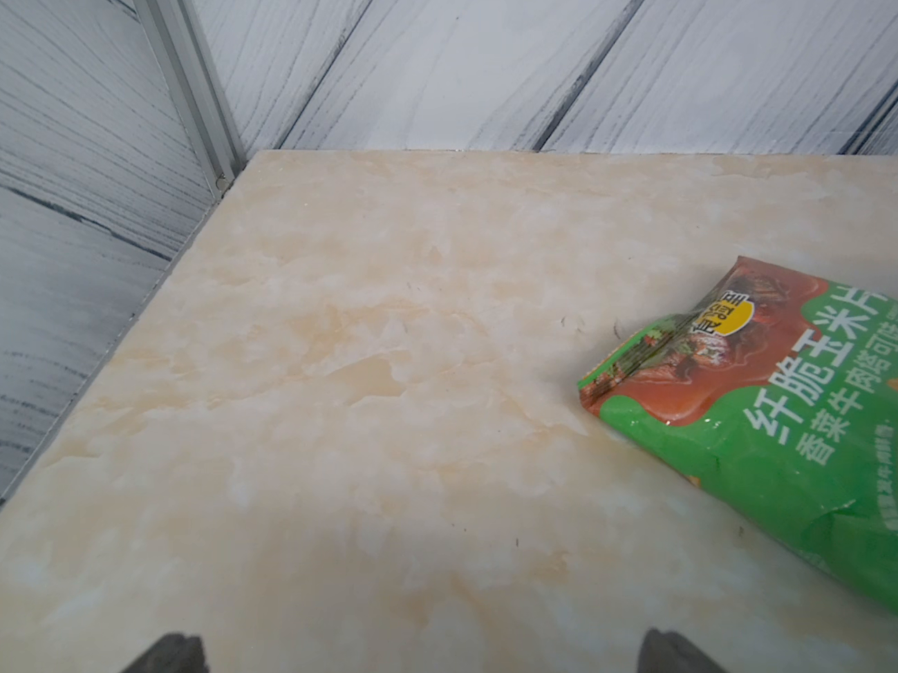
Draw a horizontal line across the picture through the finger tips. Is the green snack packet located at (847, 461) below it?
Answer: No.
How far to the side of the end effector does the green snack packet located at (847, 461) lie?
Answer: Roughly 14.5 centimetres right.
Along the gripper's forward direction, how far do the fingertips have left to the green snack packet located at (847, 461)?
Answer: 6.3 centimetres in the pointing direction.
